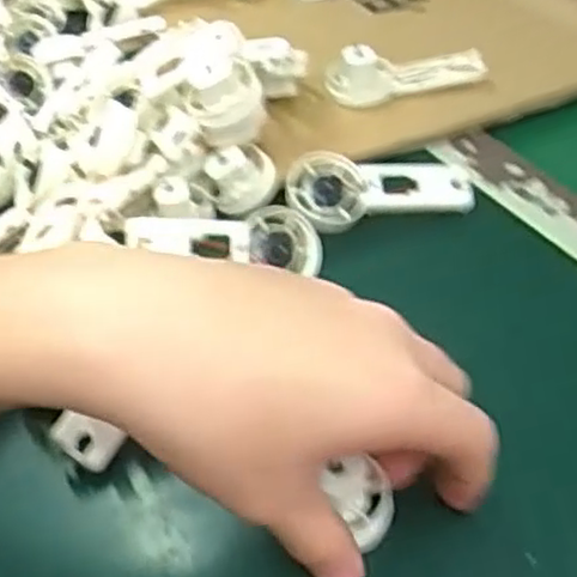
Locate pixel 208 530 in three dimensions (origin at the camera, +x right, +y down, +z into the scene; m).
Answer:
(-0.031, 0.094, 0.317)

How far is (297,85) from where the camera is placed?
49.7cm

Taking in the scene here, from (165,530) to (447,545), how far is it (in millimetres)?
108

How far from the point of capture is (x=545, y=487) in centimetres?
31.3

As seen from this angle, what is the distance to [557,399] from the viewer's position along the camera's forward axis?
34.1 centimetres

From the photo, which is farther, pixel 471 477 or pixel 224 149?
pixel 224 149

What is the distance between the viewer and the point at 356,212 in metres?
0.421

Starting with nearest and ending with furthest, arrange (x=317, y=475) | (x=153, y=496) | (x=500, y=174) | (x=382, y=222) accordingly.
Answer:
(x=317, y=475) < (x=153, y=496) < (x=382, y=222) < (x=500, y=174)

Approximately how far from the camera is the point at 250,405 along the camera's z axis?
0.736ft

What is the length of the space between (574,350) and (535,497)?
0.077 metres

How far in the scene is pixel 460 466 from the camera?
0.281m

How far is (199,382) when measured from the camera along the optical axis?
21.9 centimetres

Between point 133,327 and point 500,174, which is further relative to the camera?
point 500,174

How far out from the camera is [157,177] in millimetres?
430

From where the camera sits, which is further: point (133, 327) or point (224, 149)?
point (224, 149)

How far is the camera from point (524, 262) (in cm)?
40.1

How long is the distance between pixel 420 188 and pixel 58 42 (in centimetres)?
28.7

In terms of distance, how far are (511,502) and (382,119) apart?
0.255 metres

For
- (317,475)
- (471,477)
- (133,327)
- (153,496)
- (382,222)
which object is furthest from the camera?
(382,222)

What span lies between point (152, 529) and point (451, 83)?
0.317 m

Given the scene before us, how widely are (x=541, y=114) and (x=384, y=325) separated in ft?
0.998

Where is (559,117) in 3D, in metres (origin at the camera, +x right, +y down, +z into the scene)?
(0.172, -0.108, 0.521)

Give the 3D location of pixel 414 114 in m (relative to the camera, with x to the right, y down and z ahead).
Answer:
(0.075, -0.104, 0.488)
